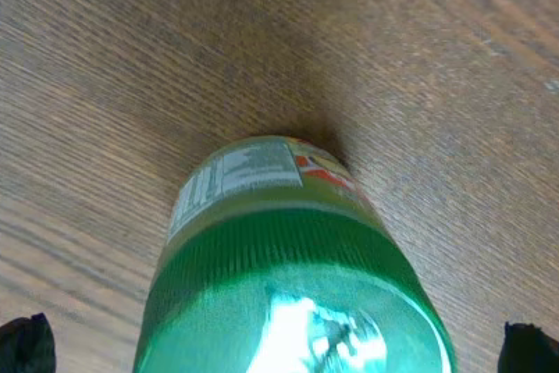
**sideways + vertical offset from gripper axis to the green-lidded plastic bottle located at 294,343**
0.6 cm to the right and 0.5 cm up, then it's aligned.

